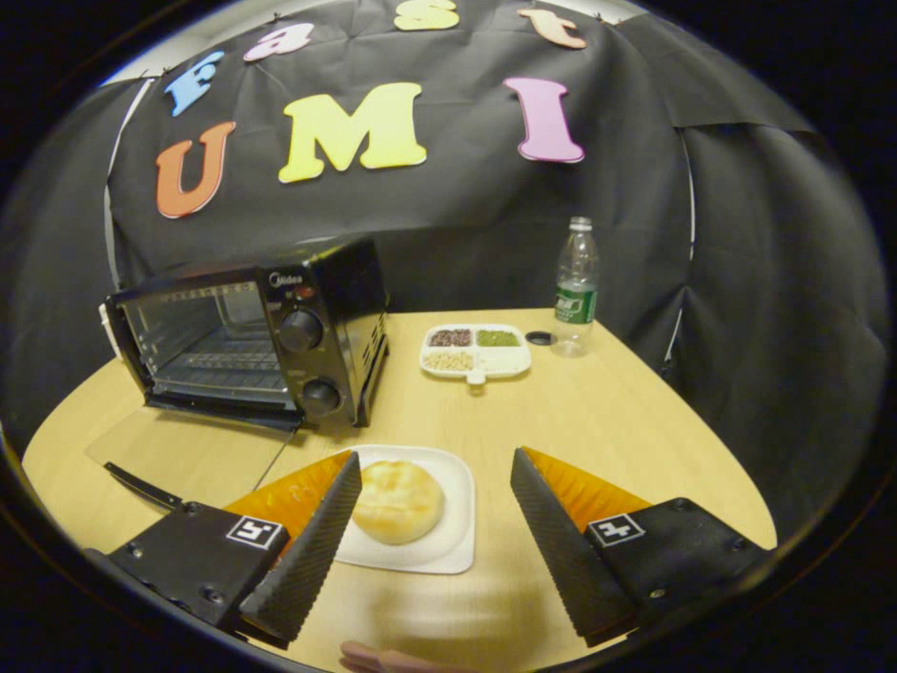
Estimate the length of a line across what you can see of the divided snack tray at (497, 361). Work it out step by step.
Real size ≈ 15.3 cm
Edge pixels: (420, 353), (529, 353)
Size in the image = 529 - 420 = 109 px
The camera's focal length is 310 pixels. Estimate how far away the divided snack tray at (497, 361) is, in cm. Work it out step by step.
Depth = focal length · real size / size in the image = 310 · 15.3 / 109 = 43.5 cm
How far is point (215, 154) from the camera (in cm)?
50.8
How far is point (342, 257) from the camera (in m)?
0.276
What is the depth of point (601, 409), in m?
0.301
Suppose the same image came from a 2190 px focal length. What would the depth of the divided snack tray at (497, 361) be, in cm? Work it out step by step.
Depth = focal length · real size / size in the image = 2190 · 15.3 / 109 = 307.4 cm
